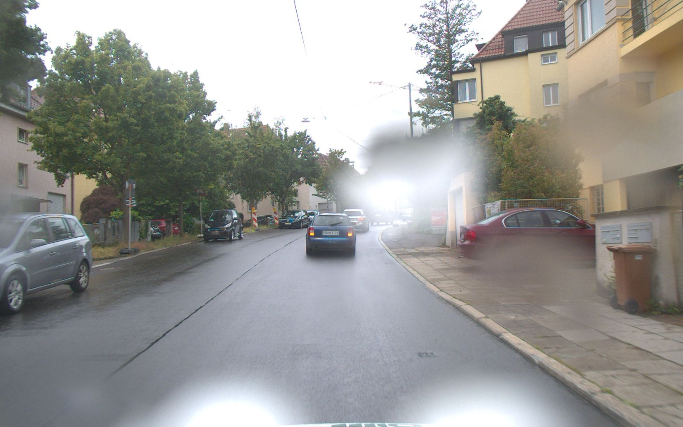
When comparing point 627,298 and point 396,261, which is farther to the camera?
point 396,261

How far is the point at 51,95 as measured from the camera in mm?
21378

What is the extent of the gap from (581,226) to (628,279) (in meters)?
5.05

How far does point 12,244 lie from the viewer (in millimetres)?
9665

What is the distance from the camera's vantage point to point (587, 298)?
30.2ft

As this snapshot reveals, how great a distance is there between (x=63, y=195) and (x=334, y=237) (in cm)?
2227

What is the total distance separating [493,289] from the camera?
419 inches

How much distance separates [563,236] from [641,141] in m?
3.94

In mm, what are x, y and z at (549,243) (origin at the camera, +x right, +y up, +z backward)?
(4722, -744, -13382)

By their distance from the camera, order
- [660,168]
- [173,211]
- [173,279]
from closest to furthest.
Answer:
[173,279] < [660,168] < [173,211]

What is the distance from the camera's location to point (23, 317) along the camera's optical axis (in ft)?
29.5

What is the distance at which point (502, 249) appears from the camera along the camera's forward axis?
13.5 metres

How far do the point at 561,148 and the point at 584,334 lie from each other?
10817mm

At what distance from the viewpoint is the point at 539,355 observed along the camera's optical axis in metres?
5.96

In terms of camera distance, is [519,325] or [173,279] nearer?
[519,325]

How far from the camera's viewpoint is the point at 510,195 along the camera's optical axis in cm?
1750

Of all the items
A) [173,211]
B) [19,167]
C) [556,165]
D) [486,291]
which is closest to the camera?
[486,291]

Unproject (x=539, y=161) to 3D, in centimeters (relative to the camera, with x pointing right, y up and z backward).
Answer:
(553, 133, -1655)

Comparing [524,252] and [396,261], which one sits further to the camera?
[396,261]

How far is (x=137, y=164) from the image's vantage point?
25027 mm

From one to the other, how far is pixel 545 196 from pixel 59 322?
12.6 metres

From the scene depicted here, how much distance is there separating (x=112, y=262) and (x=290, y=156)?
32499 millimetres

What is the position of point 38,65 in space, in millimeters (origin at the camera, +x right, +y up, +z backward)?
(-5986, 2667, -11140)
